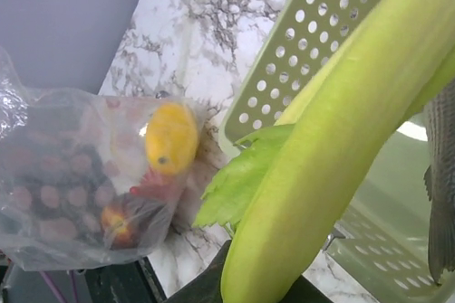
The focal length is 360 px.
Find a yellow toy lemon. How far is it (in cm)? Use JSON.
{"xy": [171, 137], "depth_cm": 37.2}
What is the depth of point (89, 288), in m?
0.591
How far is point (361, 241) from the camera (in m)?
0.221
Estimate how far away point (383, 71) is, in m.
0.068
